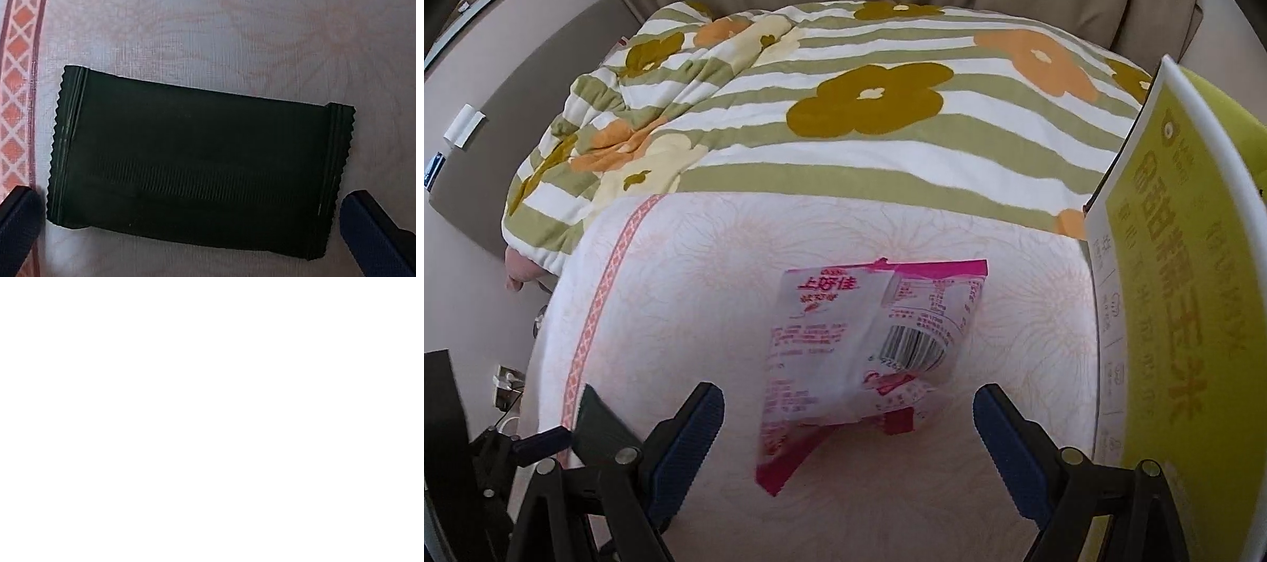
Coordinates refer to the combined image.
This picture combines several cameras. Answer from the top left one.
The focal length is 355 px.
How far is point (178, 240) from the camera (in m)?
0.11
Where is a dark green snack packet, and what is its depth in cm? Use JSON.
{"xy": [199, 179], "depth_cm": 11.0}
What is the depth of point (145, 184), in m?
0.11
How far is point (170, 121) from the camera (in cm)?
11.2
